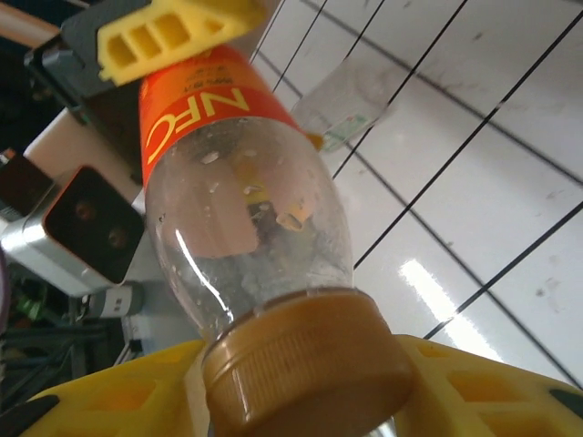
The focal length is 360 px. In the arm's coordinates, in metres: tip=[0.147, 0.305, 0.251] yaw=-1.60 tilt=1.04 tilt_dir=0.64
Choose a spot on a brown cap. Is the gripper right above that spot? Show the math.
Brown cap: pixel (305, 360)
Where the gripper would land: (547, 332)
Error right in the image ≈ 0.022 m (measured in the arm's xy plane; from this camera angle, the point appears left of the landing spot)
Error up in the image ≈ 0.002 m
Image right, in the arm's axes = (cos(yaw), sin(yaw)) = (cos(-1.60), sin(-1.60)) = (-0.029, -1.000)
Image up, in the arm's axes = (-sin(yaw), cos(yaw)) = (1.000, -0.029)
Move = error right × image right + error up × image up = 0.022 × (-0.029, -1.000) + 0.002 × (1.000, -0.029) = (0.001, -0.022) m
Target = tip + move = (0.147, 0.305) + (0.001, -0.022) = (0.148, 0.283) m
Distance to move = √(0.001² + (-0.022)²) = 0.022 m
Lined up (within 0.02 m)? 0.022 ≥ 0.02, so no
